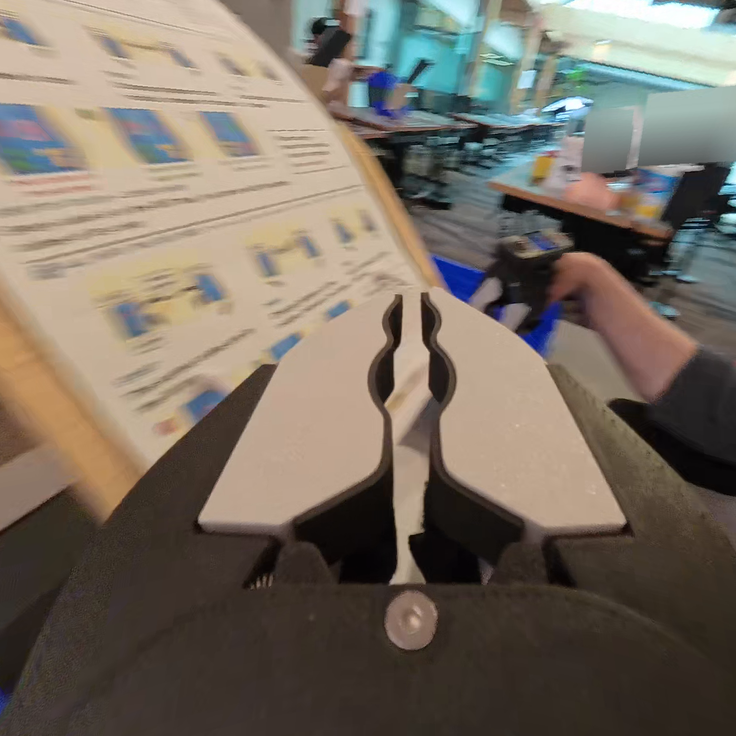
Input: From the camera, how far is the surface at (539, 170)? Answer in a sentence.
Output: That's 206.9 cm.
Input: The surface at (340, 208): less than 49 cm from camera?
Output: Yep
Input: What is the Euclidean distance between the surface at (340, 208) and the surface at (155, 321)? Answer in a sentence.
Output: It comes to 18.4 cm.
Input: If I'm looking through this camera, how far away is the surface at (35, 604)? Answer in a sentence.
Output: Its depth is about 34.6 cm.
